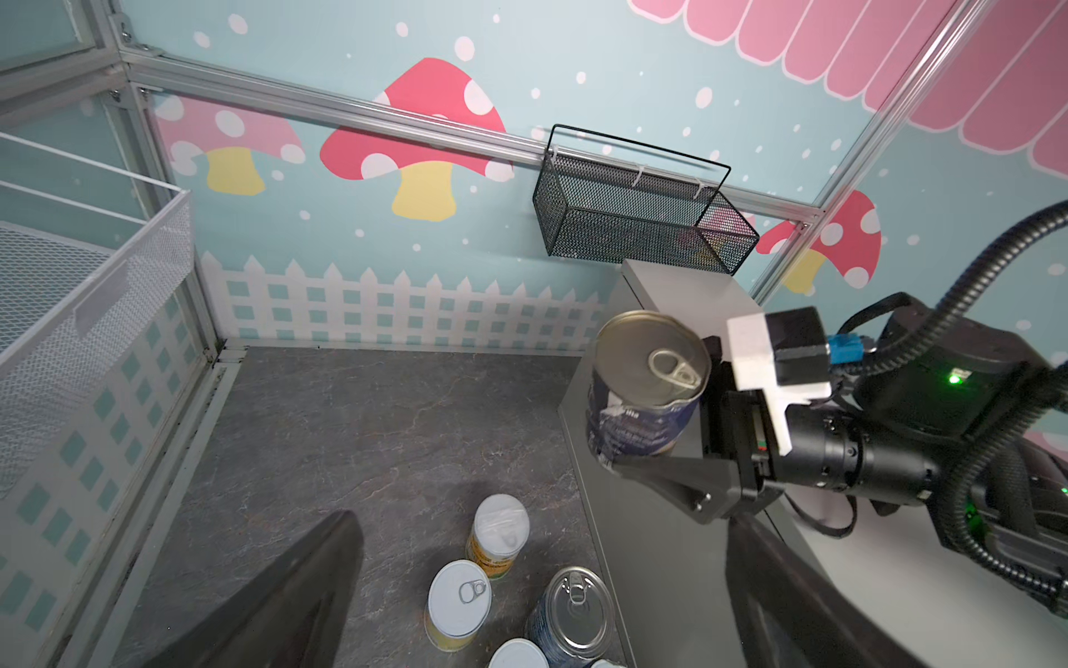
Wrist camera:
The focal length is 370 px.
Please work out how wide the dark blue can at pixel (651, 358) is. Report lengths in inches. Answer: 2.6 inches
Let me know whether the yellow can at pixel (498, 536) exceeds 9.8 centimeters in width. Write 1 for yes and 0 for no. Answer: 0
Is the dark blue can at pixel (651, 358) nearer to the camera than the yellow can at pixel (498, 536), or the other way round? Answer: The dark blue can
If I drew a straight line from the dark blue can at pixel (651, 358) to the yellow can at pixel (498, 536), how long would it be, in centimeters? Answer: 36.8 centimeters
